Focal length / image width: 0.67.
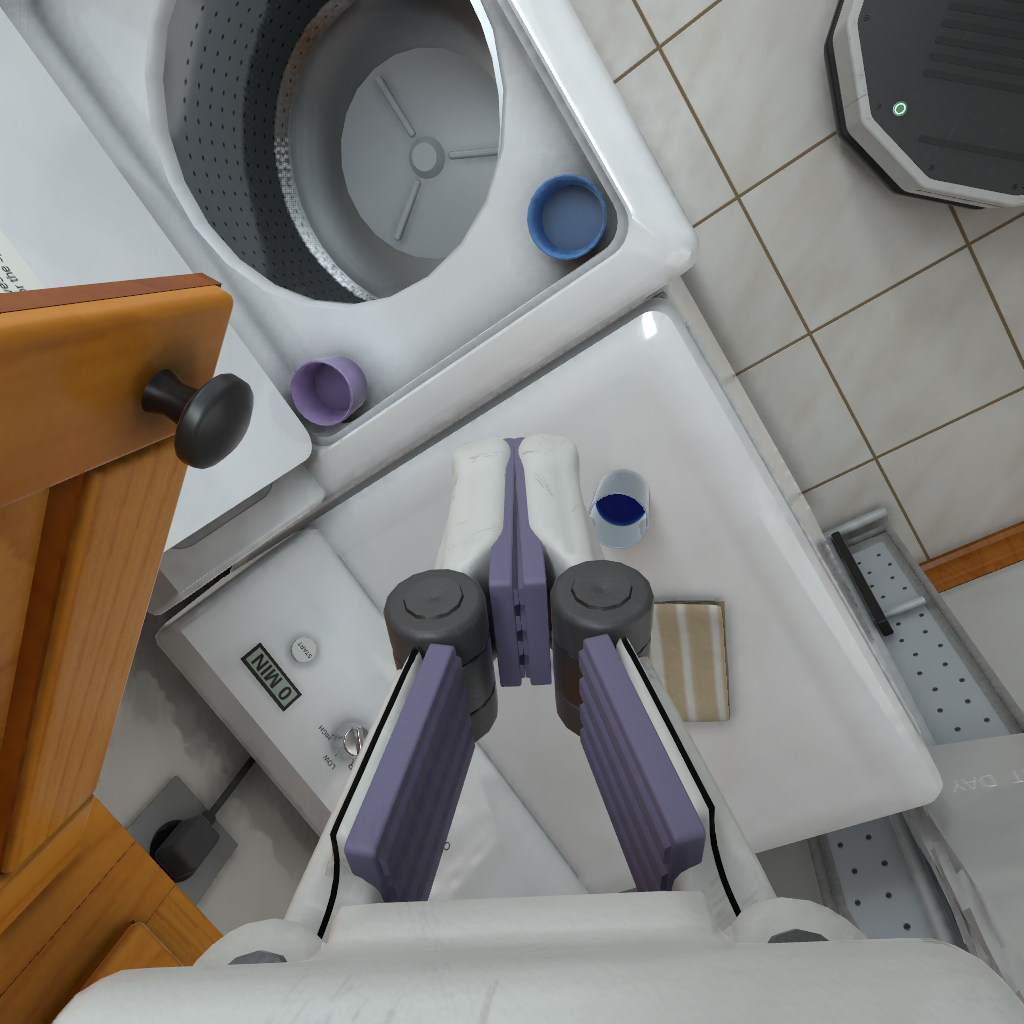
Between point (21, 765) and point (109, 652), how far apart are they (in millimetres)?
52

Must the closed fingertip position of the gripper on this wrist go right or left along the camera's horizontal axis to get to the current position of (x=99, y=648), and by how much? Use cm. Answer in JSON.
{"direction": "left", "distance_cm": 16.5}

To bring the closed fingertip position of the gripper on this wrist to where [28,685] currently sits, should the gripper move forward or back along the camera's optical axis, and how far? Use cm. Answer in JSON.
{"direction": "forward", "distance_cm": 11.9}

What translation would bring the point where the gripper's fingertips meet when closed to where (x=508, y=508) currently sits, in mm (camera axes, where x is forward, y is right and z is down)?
(-16, -2, -3)

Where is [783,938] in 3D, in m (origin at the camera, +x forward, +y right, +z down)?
(0.061, 0.024, 0.037)

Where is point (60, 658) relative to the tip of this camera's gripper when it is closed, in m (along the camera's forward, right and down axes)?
(0.118, -0.165, 0.051)

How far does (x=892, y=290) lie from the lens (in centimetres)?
144.1

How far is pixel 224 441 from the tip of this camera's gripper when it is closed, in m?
0.128

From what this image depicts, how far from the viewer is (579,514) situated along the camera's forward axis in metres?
0.119

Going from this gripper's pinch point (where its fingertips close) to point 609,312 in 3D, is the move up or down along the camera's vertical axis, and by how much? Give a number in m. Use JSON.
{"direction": "up", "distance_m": 0.197}

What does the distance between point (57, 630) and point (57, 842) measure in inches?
6.52

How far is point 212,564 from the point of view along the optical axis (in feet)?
2.408

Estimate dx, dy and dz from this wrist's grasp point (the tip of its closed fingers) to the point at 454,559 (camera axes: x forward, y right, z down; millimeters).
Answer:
(-26, -10, 5)

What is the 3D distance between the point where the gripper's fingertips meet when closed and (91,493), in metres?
0.159

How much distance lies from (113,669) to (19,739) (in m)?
0.042

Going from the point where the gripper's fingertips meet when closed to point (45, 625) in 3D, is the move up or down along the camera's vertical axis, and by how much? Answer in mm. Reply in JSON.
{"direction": "down", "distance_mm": 37}

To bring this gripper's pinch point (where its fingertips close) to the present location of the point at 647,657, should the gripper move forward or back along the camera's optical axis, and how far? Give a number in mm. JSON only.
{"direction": "back", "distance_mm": 35}

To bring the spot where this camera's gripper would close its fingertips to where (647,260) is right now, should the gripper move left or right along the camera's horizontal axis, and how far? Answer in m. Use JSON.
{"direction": "right", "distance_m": 0.124}

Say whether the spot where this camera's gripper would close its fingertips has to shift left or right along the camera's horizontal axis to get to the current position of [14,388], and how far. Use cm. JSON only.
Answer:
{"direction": "left", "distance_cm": 12.0}

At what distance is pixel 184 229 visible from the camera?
788mm
